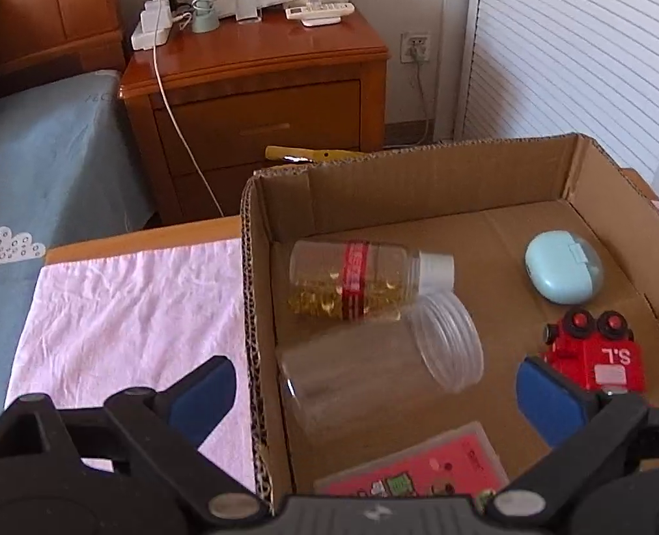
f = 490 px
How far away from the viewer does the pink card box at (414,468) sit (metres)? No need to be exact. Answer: 0.21 m
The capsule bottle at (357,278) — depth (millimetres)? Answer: 256 mm
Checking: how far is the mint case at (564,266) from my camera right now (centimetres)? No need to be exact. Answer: 28 cm
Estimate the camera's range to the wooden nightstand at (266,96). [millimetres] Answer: 795 mm
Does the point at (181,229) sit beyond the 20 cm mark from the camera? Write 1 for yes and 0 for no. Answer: 1
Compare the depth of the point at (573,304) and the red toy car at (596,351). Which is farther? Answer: the point at (573,304)
